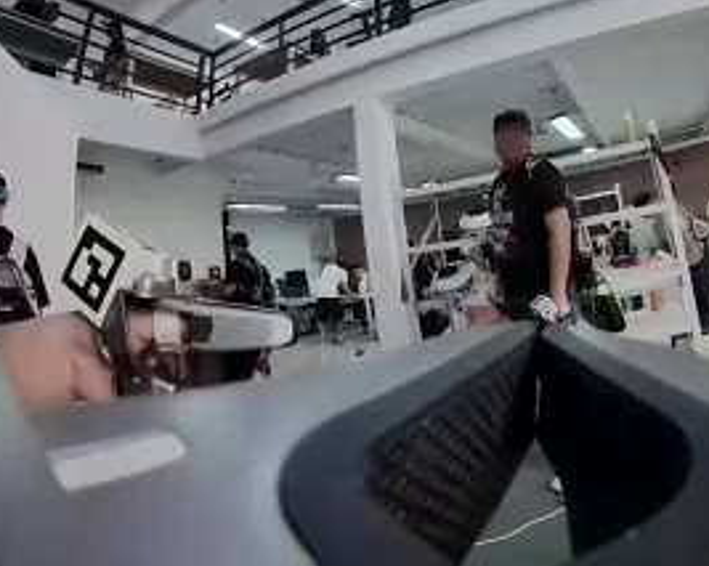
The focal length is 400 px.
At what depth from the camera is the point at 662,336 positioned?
204.6cm

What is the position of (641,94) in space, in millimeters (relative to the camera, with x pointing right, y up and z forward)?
(3186, 2035, 3395)

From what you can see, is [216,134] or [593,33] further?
[216,134]

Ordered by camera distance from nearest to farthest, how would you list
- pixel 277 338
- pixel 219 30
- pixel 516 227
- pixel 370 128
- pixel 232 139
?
pixel 277 338, pixel 516 227, pixel 370 128, pixel 232 139, pixel 219 30

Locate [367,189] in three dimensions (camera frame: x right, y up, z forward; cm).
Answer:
(7.9, 69.0, 312.5)

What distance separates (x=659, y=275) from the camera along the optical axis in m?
2.025

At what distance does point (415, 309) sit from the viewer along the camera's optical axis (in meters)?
3.152

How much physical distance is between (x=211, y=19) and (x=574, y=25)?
7962mm

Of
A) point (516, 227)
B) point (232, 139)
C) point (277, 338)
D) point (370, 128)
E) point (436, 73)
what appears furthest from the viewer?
point (232, 139)

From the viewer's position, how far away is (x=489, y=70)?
95.14 inches

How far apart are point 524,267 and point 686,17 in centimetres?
191.3

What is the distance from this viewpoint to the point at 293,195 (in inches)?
288.95

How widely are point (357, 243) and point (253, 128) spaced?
384.3 cm

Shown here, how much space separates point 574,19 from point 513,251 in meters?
1.605

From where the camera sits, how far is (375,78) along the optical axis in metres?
2.942

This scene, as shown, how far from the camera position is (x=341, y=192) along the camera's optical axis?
7.174 m

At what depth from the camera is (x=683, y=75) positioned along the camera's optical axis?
2829 millimetres

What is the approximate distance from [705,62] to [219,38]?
9.203 metres

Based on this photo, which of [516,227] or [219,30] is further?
[219,30]

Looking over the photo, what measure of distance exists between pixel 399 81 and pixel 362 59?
0.385m

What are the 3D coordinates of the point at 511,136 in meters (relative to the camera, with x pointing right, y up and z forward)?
(0.687, 0.650, 1.663)

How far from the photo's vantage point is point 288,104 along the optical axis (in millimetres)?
3626

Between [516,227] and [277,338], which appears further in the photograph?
[516,227]
